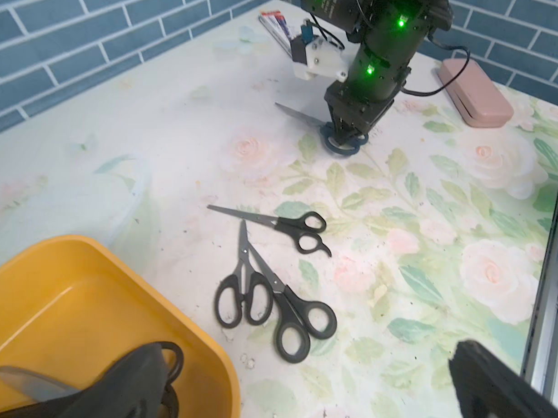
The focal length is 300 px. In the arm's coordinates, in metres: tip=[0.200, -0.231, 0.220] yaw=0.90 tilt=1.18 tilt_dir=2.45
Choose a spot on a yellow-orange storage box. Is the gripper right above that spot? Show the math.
Yellow-orange storage box: pixel (46, 307)
Going straight down, the gripper lands at: (290, 413)
Gap right in the image ≈ -0.238 m
Gap up in the image ≈ 0.076 m
Image right, in the arm's axes = (cos(yaw), sin(yaw)) = (cos(0.90), sin(0.90)) = (0.622, 0.783)
Image up, in the arm's axes = (-sin(yaw), cos(yaw)) = (-0.783, 0.622)
Move = gap right · image right + gap up · image up = -0.238 · (0.622, 0.783) + 0.076 · (-0.783, 0.622) = (-0.208, -0.139) m
Goal = tip + move = (0.200, -0.231) + (-0.208, -0.139) = (-0.008, -0.370) m
Distance to move = √((-0.208)² + (-0.139)²) = 0.250 m
Lined up (within 0.02 m)? 0.250 ≥ 0.02, so no
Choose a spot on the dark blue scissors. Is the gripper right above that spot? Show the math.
Dark blue scissors: pixel (296, 114)
Going straight down, the gripper lands at: (290, 413)
Gap right in the image ≈ -0.004 m
Gap up in the image ≈ 0.362 m
Image right, in the arm's axes = (cos(yaw), sin(yaw)) = (cos(0.90), sin(0.90)) = (0.622, 0.783)
Image up, in the arm's axes = (-sin(yaw), cos(yaw)) = (-0.783, 0.622)
Move = gap right · image right + gap up · image up = -0.004 · (0.622, 0.783) + 0.362 · (-0.783, 0.622) = (-0.286, 0.222) m
Goal = tip + move = (0.200, -0.231) + (-0.286, 0.222) = (-0.086, -0.009) m
Distance to move = √((-0.286)² + 0.222²) = 0.362 m
Lined up (within 0.02 m)? 0.362 ≥ 0.02, so no
